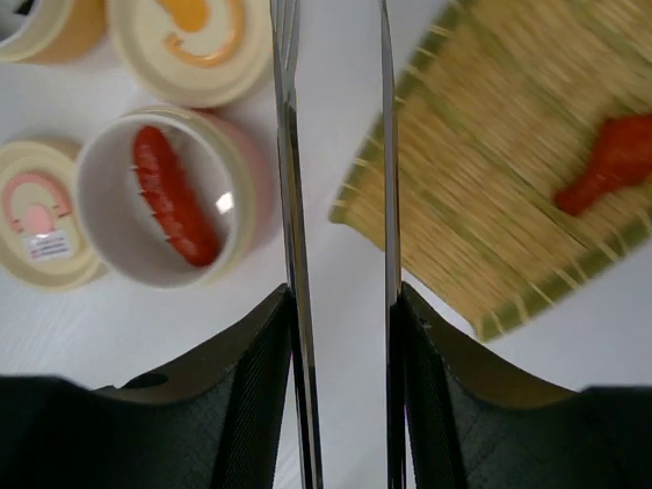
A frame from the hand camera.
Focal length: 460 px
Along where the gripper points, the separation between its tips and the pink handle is 14.3 cm.
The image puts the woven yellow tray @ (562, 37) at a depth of 25.3 cm.
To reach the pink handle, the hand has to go left.
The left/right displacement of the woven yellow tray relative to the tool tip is 12.1 cm to the right.
